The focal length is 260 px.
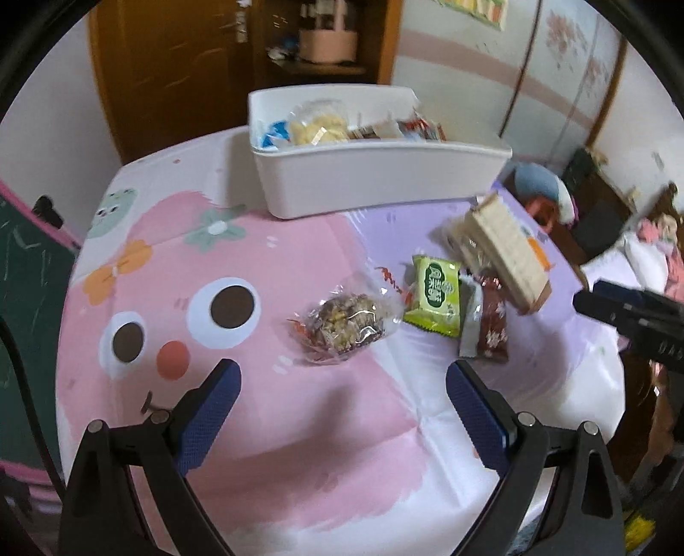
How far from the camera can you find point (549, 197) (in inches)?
43.29

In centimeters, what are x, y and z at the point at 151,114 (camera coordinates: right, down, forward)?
(-100.9, -93.9, 88.8)

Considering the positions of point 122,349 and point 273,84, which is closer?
point 122,349

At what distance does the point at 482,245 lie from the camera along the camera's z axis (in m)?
0.228

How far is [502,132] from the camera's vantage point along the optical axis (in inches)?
40.71

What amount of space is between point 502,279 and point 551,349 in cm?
9.4

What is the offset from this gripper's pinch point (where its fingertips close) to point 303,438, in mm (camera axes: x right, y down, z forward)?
(-25, 66, 28)

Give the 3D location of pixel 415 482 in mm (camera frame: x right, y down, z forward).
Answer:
(53, 135, 143)

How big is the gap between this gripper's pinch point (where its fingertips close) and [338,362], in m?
0.063

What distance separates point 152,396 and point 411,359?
21.2 centimetres

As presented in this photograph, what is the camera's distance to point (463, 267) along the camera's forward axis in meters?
0.248

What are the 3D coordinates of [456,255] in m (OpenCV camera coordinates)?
(0.122, -0.036, 0.256)

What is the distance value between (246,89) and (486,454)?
1575 mm

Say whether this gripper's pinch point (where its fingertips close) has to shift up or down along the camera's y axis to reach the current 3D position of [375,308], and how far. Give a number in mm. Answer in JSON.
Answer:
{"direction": "up", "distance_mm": 22}

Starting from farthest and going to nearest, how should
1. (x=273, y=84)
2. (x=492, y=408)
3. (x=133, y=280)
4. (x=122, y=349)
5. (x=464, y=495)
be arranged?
(x=273, y=84) > (x=133, y=280) > (x=122, y=349) > (x=464, y=495) > (x=492, y=408)

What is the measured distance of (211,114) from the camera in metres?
1.067

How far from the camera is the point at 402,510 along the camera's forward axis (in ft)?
0.431

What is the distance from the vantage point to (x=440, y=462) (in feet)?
0.495

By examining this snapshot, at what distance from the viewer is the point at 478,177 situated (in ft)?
0.912

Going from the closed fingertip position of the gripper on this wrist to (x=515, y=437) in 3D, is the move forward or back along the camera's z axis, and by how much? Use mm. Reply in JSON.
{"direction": "back", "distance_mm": 72}

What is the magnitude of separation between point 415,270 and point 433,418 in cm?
12.6

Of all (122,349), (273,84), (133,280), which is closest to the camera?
(122,349)

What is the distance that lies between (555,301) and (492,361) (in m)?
0.139

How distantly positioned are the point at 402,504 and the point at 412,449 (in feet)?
0.144

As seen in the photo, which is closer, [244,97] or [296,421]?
[296,421]

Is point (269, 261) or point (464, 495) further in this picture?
point (269, 261)

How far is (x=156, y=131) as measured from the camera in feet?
3.227
